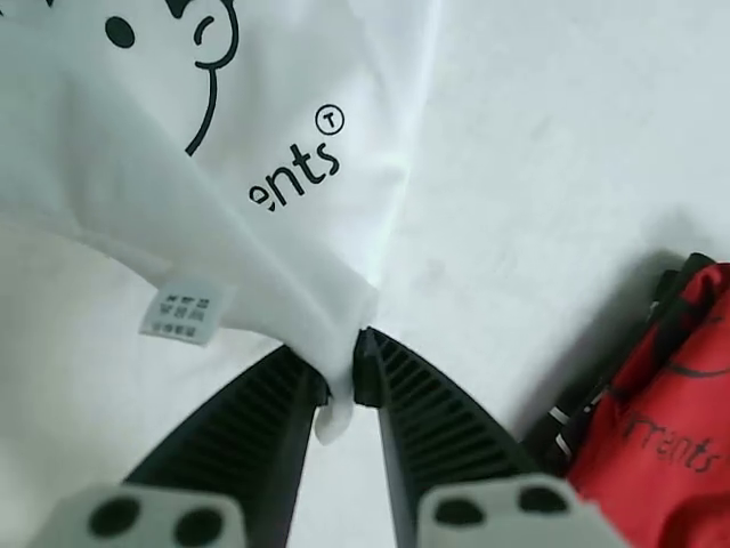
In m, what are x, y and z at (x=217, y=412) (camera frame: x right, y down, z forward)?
(-0.030, 0.026, 0.099)

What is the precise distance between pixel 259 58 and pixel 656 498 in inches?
10.33

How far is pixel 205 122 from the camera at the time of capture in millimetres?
212

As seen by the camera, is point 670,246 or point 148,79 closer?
point 148,79

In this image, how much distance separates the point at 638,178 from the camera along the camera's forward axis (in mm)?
242

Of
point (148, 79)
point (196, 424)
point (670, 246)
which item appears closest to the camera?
point (196, 424)

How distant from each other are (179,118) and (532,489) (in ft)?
0.630

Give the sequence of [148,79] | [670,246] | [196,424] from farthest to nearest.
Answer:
[670,246] → [148,79] → [196,424]

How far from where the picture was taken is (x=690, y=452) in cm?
23.4

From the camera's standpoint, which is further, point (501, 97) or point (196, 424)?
point (501, 97)

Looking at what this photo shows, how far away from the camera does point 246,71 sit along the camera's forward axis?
0.209 meters

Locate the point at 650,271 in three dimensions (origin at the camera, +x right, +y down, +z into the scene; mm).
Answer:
(137, -2, 255)

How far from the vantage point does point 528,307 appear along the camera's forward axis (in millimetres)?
250

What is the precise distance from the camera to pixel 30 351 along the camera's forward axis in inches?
8.82

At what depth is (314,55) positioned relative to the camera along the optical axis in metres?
0.210

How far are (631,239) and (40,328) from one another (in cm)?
27.2

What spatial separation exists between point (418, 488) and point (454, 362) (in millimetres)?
170

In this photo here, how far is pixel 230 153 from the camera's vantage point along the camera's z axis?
216 mm

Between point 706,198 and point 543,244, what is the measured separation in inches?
3.31

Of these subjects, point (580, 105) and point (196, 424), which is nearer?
point (196, 424)

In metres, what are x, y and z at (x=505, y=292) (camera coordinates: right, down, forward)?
(0.064, 0.009, 0.247)

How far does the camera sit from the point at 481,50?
8.62 inches

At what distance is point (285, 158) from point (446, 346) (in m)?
0.115
